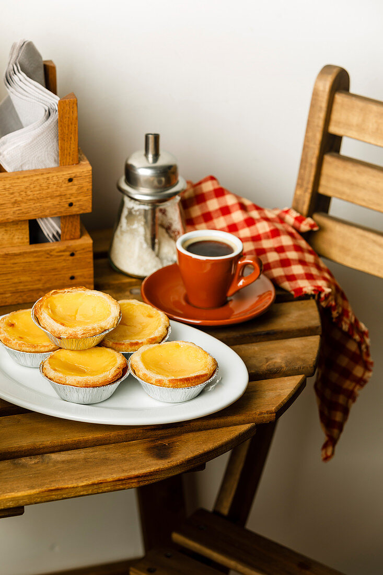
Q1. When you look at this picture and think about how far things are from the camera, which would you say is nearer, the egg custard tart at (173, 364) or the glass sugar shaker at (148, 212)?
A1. The egg custard tart.

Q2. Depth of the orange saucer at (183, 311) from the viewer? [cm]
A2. Approximately 86.8cm.

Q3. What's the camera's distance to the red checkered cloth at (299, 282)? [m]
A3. Approximately 0.929m.

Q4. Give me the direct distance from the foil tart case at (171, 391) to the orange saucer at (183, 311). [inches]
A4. Approximately 6.6in.

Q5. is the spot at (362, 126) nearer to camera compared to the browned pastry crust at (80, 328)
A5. No.

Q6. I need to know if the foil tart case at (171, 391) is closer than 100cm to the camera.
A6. Yes.

